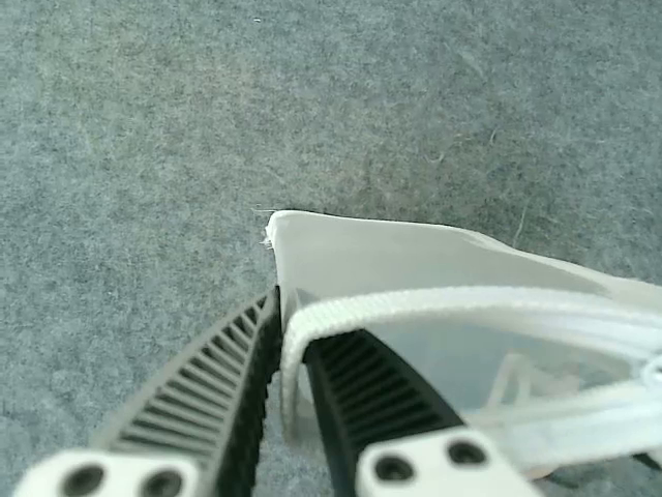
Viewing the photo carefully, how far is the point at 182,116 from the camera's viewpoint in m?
0.325

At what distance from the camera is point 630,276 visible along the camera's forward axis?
0.326 metres

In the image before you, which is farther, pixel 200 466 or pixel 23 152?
pixel 23 152

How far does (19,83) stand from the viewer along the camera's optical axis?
0.321 meters

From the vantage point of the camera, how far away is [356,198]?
0.322 m

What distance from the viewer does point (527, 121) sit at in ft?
1.129

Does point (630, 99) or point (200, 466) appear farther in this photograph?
point (630, 99)

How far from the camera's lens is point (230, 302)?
0.985 ft

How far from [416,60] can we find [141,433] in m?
0.332

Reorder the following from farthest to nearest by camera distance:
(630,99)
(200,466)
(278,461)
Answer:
(630,99)
(278,461)
(200,466)

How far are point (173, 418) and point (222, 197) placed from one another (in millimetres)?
240

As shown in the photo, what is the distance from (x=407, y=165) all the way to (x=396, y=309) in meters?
0.234

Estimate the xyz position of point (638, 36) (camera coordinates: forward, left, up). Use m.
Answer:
(0.366, -0.242, 0.171)

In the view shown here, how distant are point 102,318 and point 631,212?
0.369 meters

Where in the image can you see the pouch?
(414, 281)

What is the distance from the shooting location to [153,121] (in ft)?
1.060

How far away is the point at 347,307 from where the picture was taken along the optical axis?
0.113 m

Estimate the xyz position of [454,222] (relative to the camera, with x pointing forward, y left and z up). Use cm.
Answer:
(32.3, -8.5, 2.2)
